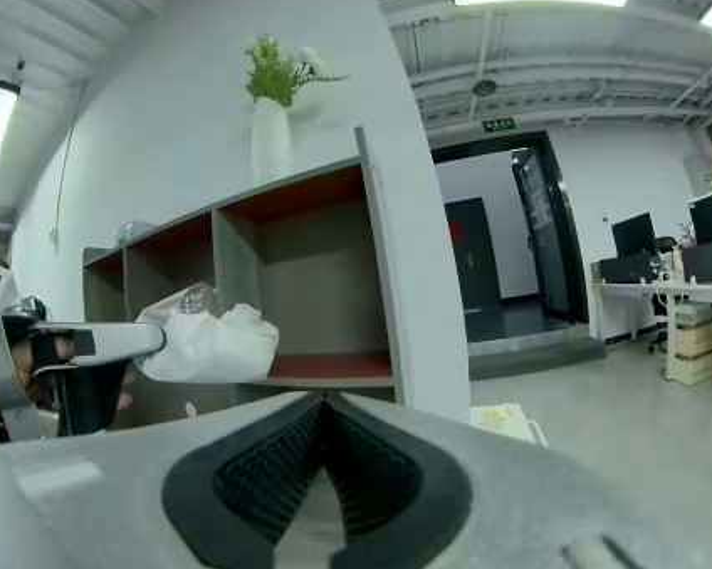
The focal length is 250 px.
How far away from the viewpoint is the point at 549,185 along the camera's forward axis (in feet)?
8.407

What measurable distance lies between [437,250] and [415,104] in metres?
0.274

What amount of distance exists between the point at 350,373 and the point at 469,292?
372.5cm

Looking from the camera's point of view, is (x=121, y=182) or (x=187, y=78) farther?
(x=121, y=182)

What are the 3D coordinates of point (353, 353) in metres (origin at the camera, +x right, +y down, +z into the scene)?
(-0.003, 0.117, 0.424)

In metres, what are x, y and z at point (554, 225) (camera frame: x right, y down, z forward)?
(2.349, -0.660, 2.566)

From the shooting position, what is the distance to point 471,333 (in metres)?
3.061

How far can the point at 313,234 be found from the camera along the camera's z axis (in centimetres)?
45.2

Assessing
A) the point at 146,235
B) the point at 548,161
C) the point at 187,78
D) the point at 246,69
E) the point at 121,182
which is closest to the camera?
the point at 146,235

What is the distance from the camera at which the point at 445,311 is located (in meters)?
0.398

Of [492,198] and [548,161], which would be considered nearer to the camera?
[548,161]

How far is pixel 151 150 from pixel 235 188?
451 mm

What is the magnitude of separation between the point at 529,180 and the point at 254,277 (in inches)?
149.08

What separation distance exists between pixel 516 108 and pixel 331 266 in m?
3.228

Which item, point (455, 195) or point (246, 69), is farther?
point (455, 195)

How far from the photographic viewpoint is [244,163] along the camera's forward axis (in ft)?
1.630

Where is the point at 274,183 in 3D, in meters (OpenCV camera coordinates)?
(-0.113, -0.141, 0.328)

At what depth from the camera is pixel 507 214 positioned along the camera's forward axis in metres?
3.304

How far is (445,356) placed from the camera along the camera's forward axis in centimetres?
39.8

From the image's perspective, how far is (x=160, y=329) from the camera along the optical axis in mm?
176

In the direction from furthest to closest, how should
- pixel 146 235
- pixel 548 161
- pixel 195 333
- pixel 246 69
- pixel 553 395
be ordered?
pixel 548 161
pixel 553 395
pixel 246 69
pixel 146 235
pixel 195 333

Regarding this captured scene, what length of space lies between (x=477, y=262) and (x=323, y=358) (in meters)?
3.693

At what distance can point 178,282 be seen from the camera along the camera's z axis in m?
0.549
